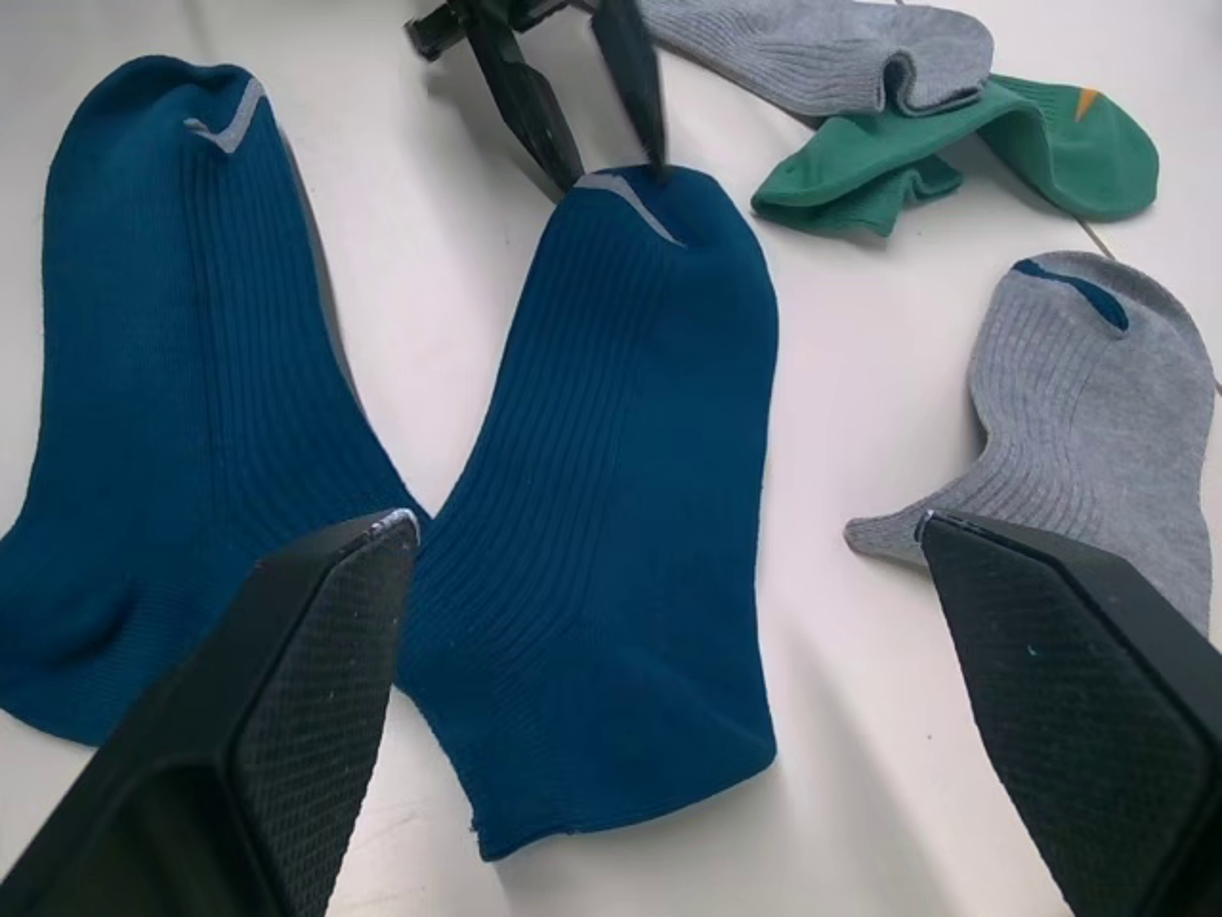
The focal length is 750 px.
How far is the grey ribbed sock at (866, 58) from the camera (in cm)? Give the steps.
Physical size ≈ 11.6 cm
Edges: (692, 58), (990, 58)
Size in pixels = 990 − 692 = 298 px
Depth = focal length × physical size ÷ size in pixels = 750 × 11.6 ÷ 298 = 29.2 cm
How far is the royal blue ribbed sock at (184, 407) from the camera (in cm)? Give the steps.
Physical size ≈ 8.1 cm
Edges: (44, 389), (371, 432)
Size in pixels = √((371 − 44)² + (432 − 389)²) = 330 px
Depth = focal length × physical size ÷ size in pixels = 750 × 8.1 ÷ 330 = 18.4 cm
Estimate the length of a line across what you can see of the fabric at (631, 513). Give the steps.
Physical size ≈ 8.4 cm
Edges: (440, 513), (757, 514)
Size in pixels = √((757 − 440)² + (514 − 513)²) = 317 px
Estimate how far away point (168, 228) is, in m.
0.210
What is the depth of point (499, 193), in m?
0.244
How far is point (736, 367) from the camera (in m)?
0.225
